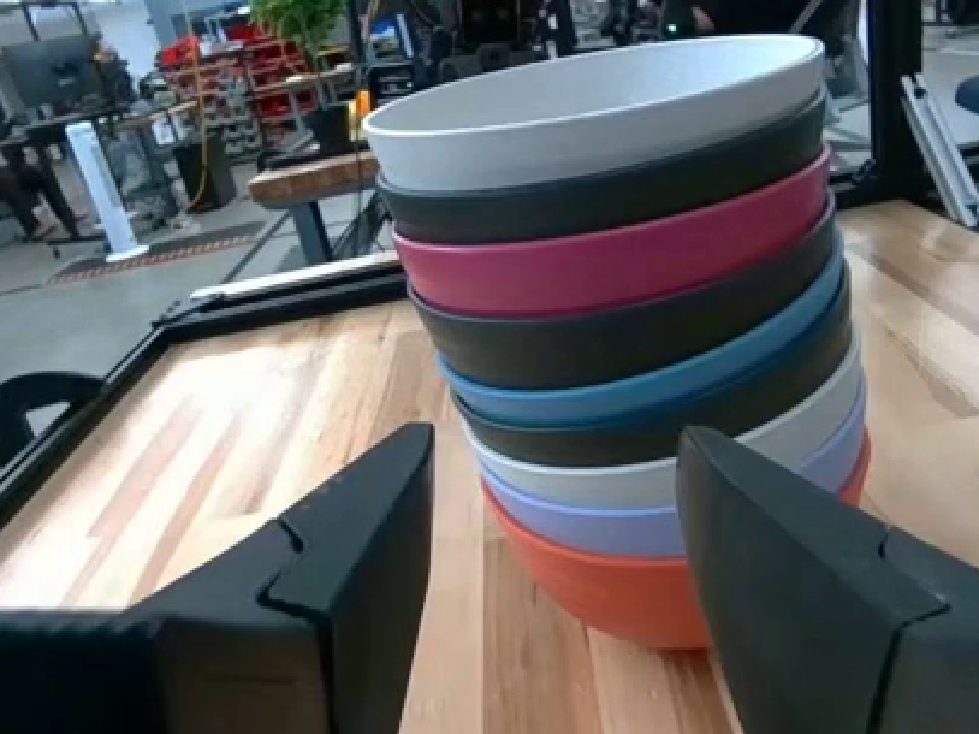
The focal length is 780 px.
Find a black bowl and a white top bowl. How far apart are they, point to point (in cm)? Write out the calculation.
Black bowl: pixel (633, 193), depth ≈ 20.1 cm
White top bowl: pixel (479, 140), depth ≈ 20.2 cm
Difference in the image plane ≈ 4.2 cm
Depth difference = 20.2 - 20.1 = 0.1 cm
Distance = √(difference in the image plane² + depth difference²) = √(4.2² + 0.1²) = 4.2 cm
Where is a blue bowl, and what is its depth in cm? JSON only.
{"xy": [554, 407], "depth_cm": 23.9}
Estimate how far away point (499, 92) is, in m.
0.317
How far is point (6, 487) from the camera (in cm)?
53.0
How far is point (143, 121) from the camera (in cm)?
517.8
